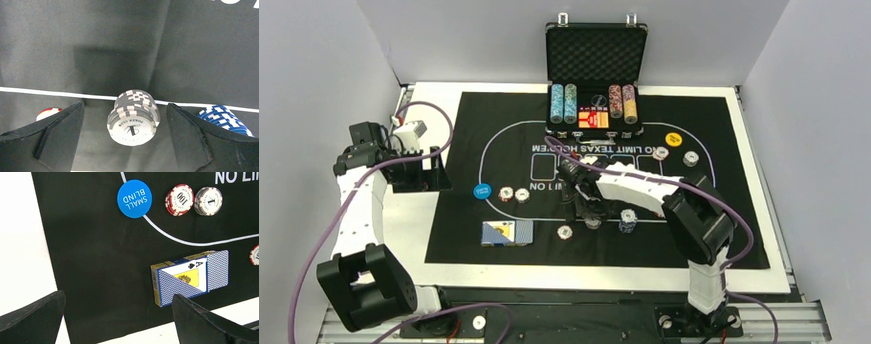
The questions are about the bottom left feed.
Are my fingertips within 30cm of the blue SMALL BLIND button at 135,198?
Answer: Yep
